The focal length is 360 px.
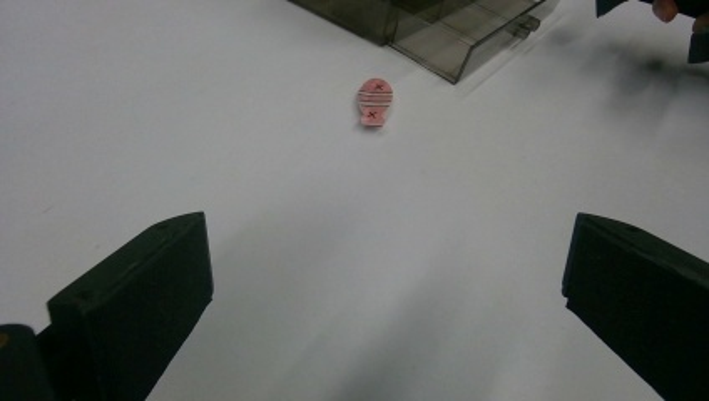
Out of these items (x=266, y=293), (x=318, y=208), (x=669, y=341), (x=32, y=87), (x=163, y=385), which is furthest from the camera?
(x=32, y=87)

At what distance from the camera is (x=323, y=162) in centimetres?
20.6

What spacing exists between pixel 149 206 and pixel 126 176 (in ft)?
0.082

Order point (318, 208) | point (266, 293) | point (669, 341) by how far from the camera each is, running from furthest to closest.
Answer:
point (318, 208), point (266, 293), point (669, 341)

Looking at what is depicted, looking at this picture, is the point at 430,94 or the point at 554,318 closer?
the point at 554,318

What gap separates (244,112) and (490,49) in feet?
0.653

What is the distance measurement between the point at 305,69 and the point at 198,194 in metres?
0.129

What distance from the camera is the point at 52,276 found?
0.483 feet

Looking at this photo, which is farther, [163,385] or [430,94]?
[430,94]

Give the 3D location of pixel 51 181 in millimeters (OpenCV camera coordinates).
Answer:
(-148, -10, 176)

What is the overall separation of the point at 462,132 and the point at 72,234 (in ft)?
0.721

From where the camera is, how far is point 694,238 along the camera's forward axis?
0.206 m

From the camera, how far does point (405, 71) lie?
278 millimetres

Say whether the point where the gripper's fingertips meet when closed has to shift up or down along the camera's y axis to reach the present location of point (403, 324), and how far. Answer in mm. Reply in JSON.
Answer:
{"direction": "down", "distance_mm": 45}

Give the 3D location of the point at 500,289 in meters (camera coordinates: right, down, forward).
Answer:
(0.068, 0.042, 0.169)

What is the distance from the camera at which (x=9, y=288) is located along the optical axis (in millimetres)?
142

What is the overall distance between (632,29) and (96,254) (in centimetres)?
51.4

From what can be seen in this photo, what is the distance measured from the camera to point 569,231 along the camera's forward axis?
0.645 ft

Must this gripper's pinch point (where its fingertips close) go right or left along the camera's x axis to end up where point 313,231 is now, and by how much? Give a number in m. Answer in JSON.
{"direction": "left", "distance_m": 0.029}

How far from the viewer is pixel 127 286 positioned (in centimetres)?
6.0

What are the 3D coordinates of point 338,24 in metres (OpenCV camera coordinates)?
(-0.014, -0.151, 0.308)

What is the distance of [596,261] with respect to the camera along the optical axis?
0.079 metres

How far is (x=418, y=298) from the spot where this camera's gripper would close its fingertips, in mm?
63

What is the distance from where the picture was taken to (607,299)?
0.077 m

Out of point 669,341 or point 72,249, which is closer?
point 669,341

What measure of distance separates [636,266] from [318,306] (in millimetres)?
113

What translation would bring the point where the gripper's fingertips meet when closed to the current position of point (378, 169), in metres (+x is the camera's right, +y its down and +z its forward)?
(0.004, -0.025, 0.094)
